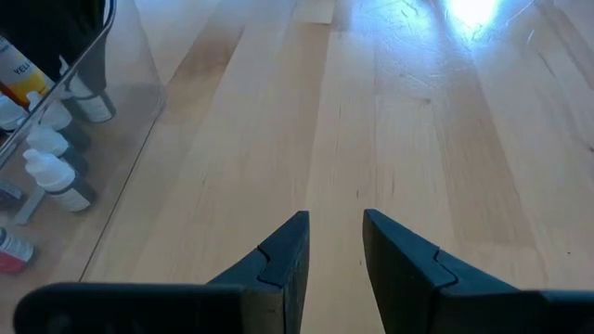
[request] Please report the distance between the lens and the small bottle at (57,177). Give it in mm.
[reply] 170 millimetres
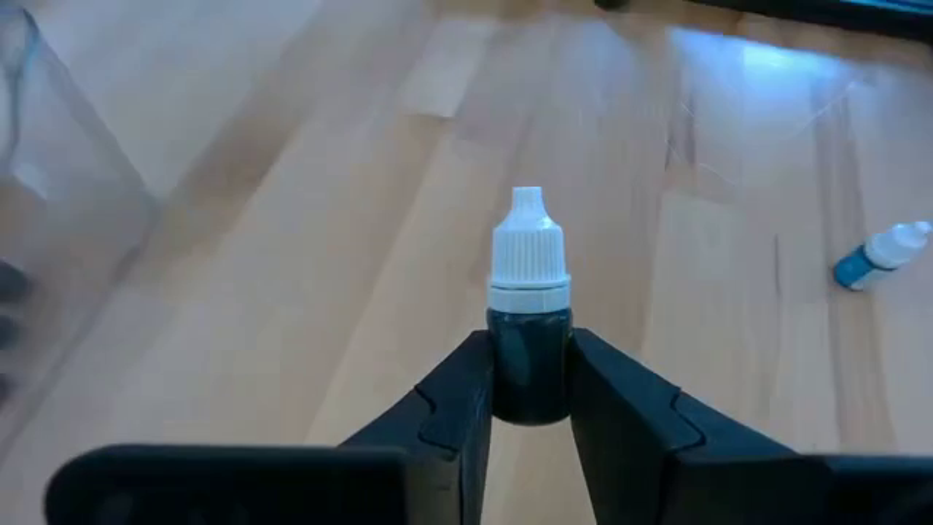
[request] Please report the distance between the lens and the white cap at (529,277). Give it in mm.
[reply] 96 millimetres
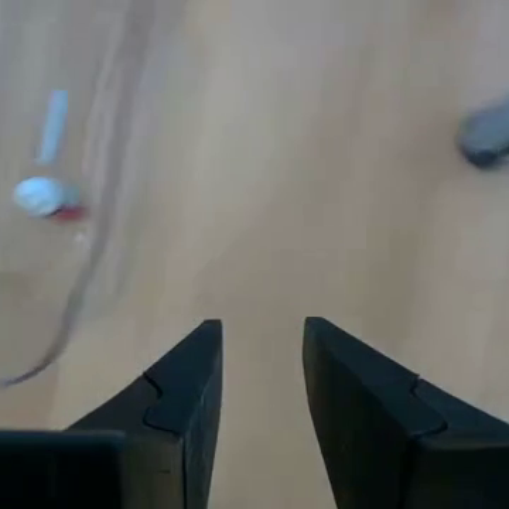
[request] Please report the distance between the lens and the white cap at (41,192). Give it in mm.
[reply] 237 millimetres
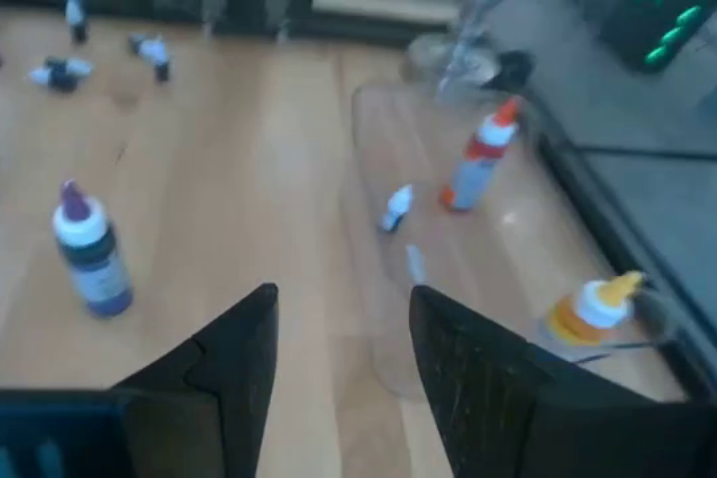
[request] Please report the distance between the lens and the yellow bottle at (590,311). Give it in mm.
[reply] 263 millimetres
